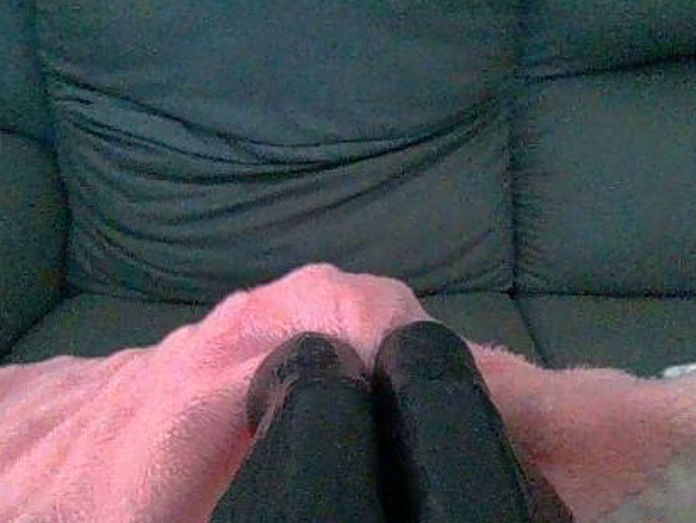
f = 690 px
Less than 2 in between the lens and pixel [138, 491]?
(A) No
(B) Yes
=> A
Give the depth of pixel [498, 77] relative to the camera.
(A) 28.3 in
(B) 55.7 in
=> A
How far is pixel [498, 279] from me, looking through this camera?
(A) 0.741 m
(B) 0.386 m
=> A
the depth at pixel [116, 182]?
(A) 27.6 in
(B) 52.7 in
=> A
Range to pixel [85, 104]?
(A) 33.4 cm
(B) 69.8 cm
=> B
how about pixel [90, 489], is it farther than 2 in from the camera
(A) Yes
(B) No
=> A
